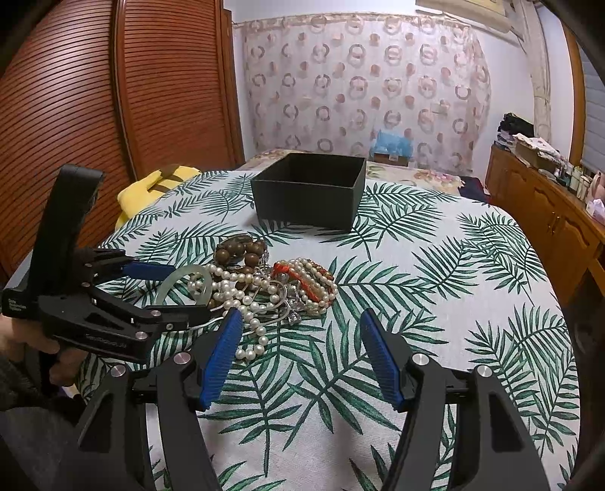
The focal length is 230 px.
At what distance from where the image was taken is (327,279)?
200mm

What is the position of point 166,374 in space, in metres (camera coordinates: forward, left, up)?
(0.062, 0.046, -0.041)

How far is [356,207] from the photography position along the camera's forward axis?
0.271 metres

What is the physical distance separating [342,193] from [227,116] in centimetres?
135.4

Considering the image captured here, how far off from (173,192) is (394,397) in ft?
1.678

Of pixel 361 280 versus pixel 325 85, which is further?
pixel 325 85

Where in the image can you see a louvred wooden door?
(109, 113)

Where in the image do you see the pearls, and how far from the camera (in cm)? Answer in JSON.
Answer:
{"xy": [244, 277], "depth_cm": 19.4}

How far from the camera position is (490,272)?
0.197 meters

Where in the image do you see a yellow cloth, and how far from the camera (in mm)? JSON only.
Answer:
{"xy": [151, 185], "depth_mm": 639}

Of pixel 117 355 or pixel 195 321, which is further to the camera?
pixel 195 321

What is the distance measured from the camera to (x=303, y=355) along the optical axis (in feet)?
0.515

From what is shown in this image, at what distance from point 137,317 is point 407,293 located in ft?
0.687

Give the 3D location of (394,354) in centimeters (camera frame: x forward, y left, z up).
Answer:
(7.8, -3.5, -3.8)

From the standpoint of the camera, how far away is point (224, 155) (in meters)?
1.296

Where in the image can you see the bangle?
[182, 271]

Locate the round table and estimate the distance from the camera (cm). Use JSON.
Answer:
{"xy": [454, 302], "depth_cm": 17.7}

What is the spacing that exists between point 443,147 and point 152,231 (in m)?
2.190

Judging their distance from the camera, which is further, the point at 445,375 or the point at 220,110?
the point at 220,110

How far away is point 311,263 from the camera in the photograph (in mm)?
210

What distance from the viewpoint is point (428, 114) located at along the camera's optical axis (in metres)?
1.532

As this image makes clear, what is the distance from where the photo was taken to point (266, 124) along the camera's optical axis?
2077 millimetres
